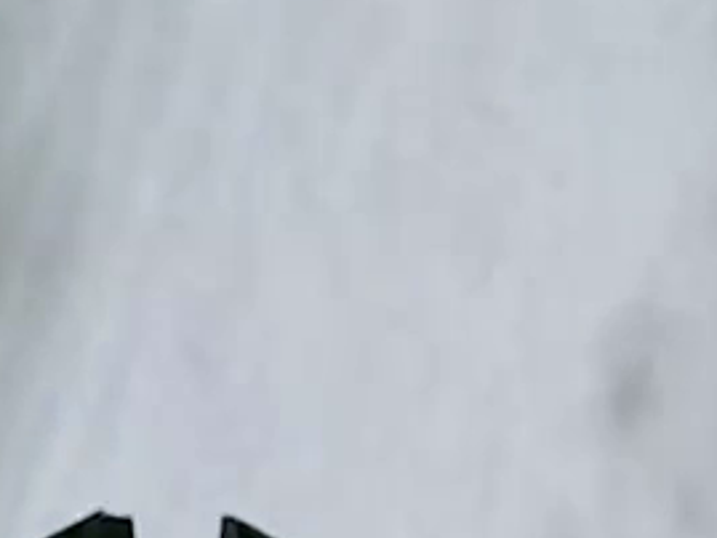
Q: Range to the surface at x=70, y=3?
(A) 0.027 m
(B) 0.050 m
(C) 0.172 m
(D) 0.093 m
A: C
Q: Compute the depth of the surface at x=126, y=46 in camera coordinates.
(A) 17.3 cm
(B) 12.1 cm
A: A
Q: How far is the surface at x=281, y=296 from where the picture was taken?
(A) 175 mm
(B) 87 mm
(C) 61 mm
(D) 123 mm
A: A
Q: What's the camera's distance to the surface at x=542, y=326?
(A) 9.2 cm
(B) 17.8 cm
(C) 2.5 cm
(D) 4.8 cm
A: B
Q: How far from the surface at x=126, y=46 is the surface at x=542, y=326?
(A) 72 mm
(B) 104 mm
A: A
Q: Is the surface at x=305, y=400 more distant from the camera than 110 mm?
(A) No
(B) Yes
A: B
